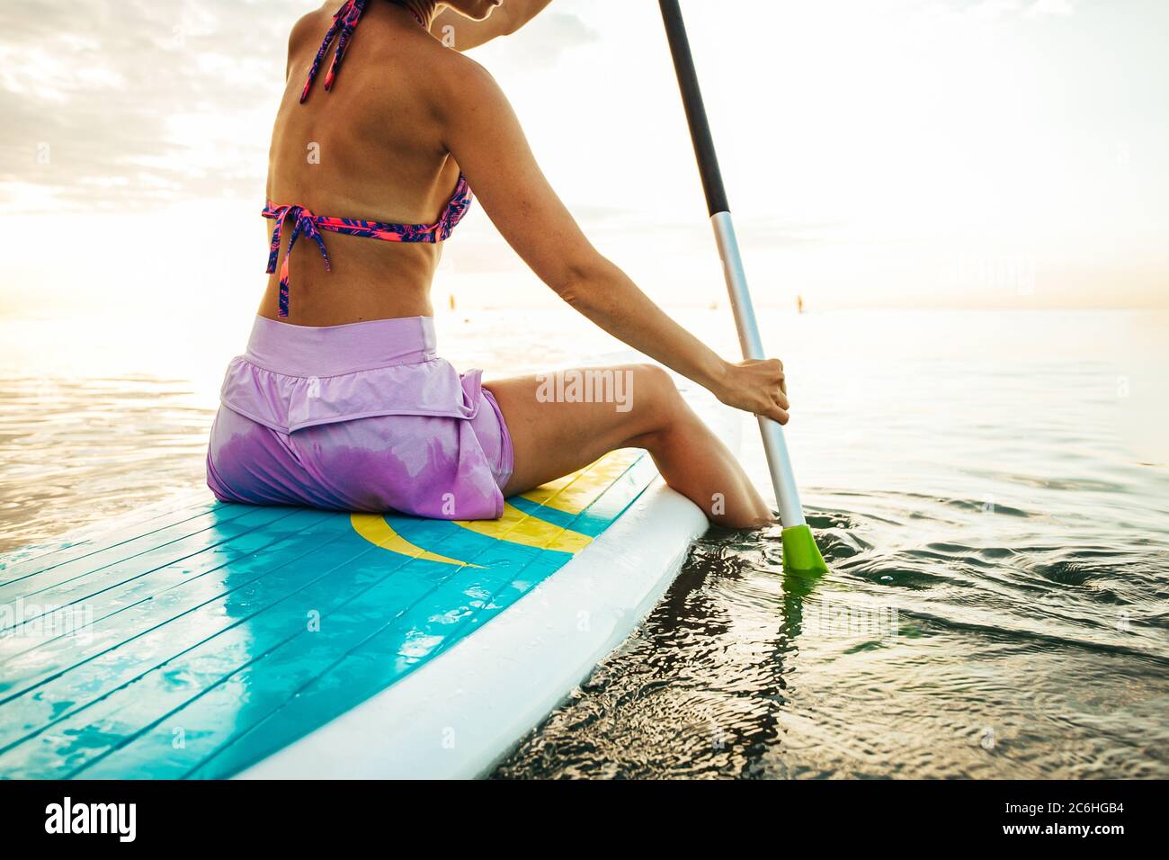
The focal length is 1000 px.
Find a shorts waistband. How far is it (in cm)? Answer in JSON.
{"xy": [340, 346], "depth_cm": 150.8}
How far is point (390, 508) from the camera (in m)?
1.65
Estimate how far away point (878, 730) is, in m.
1.21
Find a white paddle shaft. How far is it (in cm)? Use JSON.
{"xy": [755, 353], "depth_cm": 177.9}
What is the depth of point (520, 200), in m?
1.40
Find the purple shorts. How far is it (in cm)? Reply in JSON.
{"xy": [359, 425], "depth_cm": 149.4}
